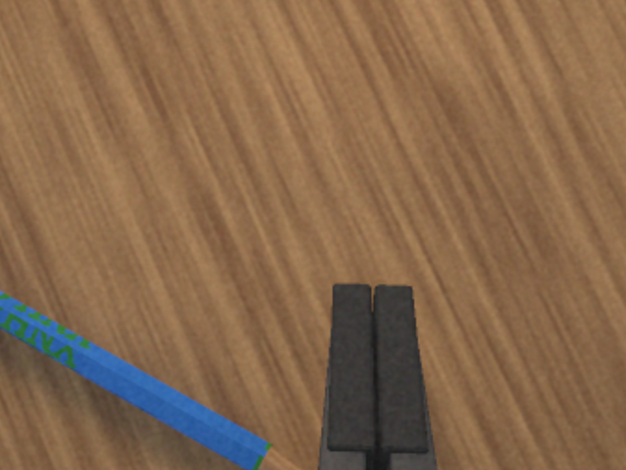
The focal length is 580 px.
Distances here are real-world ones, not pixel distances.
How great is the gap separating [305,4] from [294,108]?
0.091 feet

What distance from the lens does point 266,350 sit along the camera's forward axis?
0.15 metres

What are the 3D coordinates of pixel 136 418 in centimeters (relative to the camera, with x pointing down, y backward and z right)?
(4.9, -15.5, -4.7)

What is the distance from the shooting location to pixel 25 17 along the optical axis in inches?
6.64

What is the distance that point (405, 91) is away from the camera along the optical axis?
15.0 cm

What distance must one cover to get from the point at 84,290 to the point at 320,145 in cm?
7.4

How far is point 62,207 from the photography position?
163 millimetres

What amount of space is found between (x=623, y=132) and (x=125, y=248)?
0.429 feet

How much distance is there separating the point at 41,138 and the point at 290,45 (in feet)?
0.24

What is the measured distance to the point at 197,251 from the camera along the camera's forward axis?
15.5 centimetres

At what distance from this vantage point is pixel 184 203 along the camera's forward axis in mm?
157

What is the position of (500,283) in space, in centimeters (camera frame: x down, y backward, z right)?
(1.2, -14.2, 4.7)

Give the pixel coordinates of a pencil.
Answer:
[104, 368]

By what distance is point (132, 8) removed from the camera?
0.16 m

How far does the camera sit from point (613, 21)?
142mm
